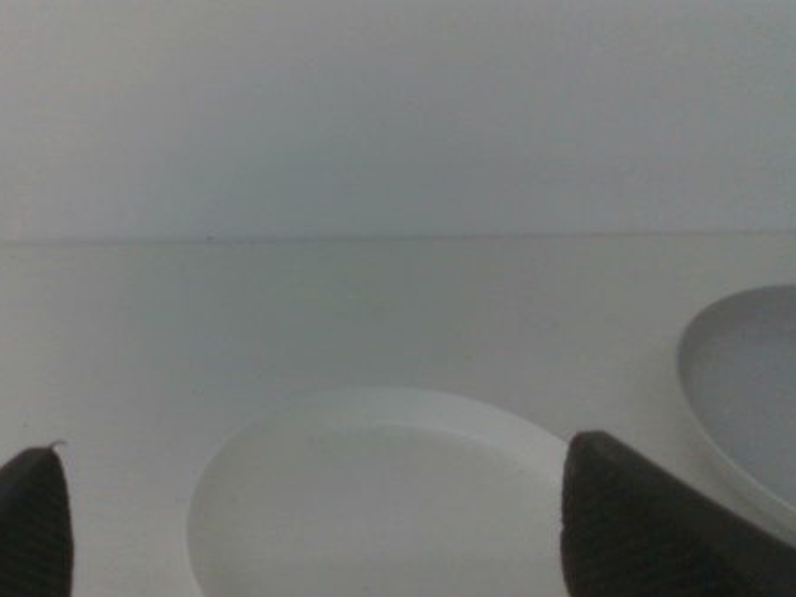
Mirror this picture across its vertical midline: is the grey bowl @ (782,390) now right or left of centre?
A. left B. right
A
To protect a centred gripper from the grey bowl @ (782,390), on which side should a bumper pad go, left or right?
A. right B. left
A
